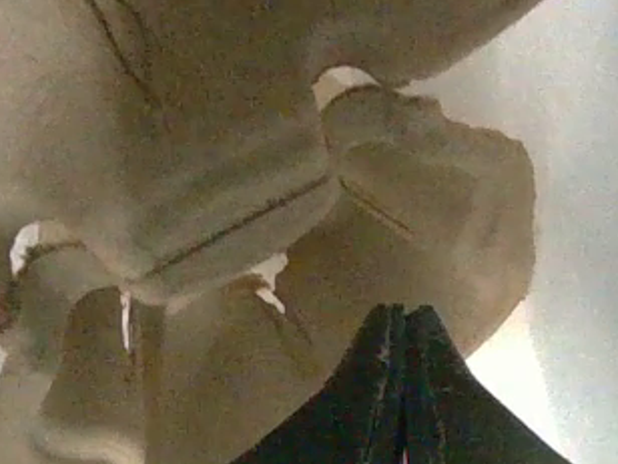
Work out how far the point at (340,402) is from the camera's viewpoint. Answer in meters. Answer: approx. 0.096 m
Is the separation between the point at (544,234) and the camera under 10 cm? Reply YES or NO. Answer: NO
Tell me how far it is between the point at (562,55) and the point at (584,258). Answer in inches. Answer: approx. 2.3 in
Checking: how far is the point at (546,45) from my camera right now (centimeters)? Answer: approx. 19.4 cm
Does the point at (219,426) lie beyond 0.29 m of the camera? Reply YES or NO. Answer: NO
